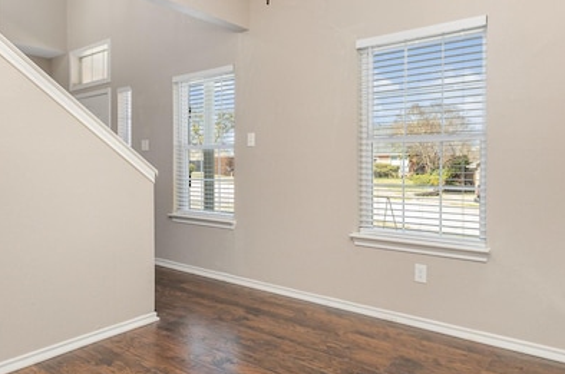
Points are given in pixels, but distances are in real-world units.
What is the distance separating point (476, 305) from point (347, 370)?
103cm

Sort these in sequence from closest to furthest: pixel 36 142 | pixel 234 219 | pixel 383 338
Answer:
pixel 36 142 → pixel 383 338 → pixel 234 219

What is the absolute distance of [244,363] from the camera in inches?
101

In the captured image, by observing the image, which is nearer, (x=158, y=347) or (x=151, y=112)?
(x=158, y=347)

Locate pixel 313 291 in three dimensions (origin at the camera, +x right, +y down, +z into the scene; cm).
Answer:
(24, 84, 370)

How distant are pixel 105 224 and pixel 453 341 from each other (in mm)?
2368

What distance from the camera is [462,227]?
307cm

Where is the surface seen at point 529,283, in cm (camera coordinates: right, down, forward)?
(147, 57, 283)

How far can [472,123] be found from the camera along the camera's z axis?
298cm

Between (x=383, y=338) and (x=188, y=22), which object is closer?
(x=383, y=338)

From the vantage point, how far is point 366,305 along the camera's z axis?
344cm

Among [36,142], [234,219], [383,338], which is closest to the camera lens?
[36,142]

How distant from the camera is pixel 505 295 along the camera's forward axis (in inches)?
114

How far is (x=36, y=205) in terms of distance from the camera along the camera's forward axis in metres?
2.48

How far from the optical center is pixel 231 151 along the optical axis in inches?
166

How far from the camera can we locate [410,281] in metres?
3.25

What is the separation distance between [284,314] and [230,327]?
47 centimetres

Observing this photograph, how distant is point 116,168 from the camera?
115 inches

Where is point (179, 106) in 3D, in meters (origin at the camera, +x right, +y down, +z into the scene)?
(-1.08, -0.84, 4.58)

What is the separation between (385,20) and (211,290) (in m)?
2.61

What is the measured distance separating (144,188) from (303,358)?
1.54m

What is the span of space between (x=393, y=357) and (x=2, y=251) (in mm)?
2289
